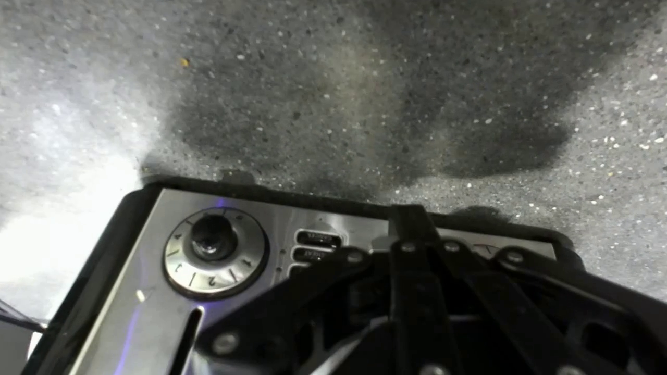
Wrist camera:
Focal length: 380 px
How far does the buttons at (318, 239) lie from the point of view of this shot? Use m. Somewhere near 0.207 meters.
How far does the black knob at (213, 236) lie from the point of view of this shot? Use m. Somewhere near 0.174 meters.
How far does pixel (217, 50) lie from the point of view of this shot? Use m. Somewhere near 0.157 meters.
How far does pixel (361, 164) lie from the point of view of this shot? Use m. Somewhere near 0.204 meters.
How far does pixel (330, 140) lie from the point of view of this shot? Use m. Somewhere near 0.192 meters.
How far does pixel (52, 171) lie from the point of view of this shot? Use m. Somewhere near 0.231 meters.
